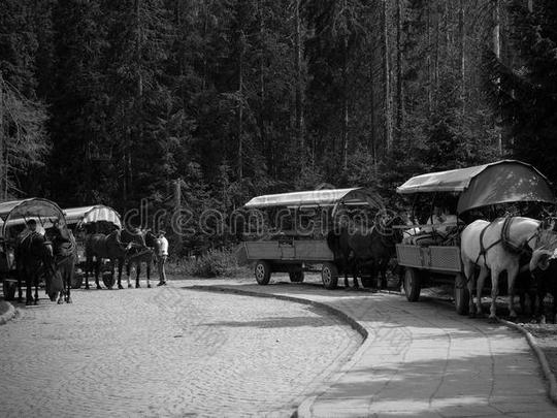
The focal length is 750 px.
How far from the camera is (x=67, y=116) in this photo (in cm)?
4921

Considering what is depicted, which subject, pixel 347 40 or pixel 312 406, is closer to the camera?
pixel 312 406

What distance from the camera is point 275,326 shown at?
1449cm

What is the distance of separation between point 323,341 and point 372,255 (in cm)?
909

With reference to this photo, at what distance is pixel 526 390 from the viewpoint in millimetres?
7809

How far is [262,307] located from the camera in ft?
61.1

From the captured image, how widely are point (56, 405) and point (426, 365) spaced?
447 cm

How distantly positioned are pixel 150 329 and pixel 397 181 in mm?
14063

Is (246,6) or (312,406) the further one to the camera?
(246,6)

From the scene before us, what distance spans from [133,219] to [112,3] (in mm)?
14466

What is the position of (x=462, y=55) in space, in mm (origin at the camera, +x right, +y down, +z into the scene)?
(10826, -9039, 44123)

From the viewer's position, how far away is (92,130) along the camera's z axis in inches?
1904

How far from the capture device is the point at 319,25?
48332 millimetres

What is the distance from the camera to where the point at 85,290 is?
86.6 ft

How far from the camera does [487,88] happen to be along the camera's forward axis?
16.6 meters

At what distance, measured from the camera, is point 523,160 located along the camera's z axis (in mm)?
16765

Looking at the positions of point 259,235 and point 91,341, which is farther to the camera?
point 259,235

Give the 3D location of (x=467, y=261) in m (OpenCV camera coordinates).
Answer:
(3.66, 1.02, 14.52)

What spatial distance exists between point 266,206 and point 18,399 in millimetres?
17444

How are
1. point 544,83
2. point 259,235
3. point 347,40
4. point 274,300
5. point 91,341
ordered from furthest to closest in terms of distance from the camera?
point 347,40, point 259,235, point 274,300, point 544,83, point 91,341

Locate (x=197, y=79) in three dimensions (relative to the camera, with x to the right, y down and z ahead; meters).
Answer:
(-5.38, -8.57, 49.57)

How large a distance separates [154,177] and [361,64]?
15.8m

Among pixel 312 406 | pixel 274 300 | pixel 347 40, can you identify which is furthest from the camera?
pixel 347 40
